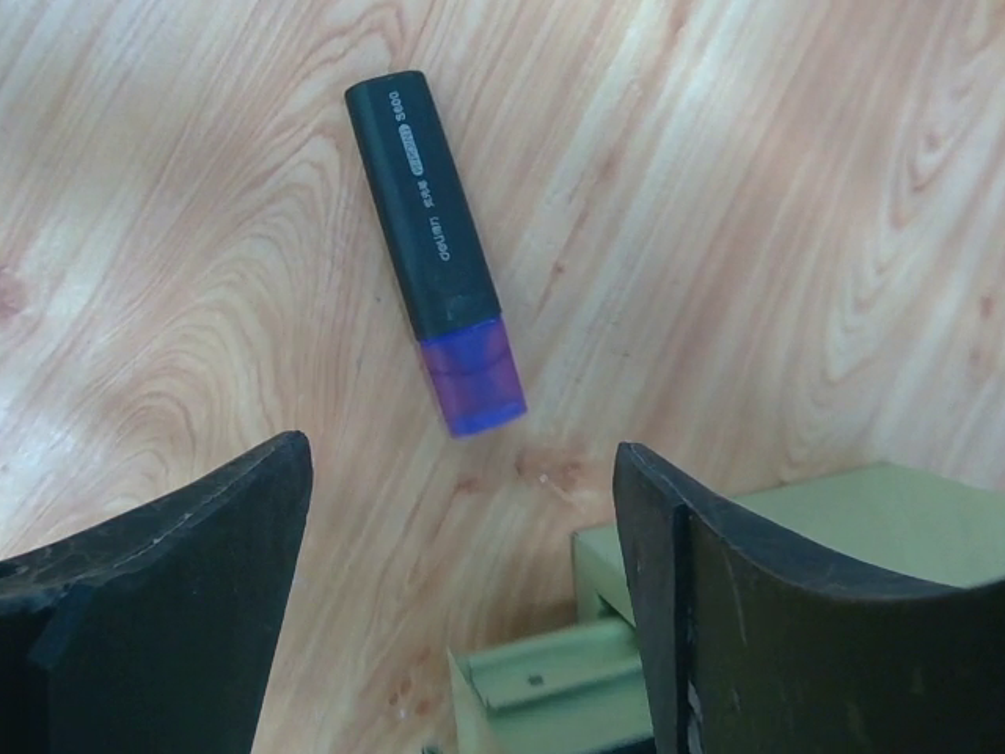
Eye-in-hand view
**Question:** Does the purple-ended marker located at column 445, row 278 fit in 5.8cm of space side to side? (yes/no)
**Answer:** Yes.

**Question:** Tell me the actual length of the purple-ended marker located at column 445, row 278.
**Answer:** Around 10cm.

**Question:** Let me know the depth of the purple-ended marker located at column 445, row 278.
**Answer:** Around 19cm.

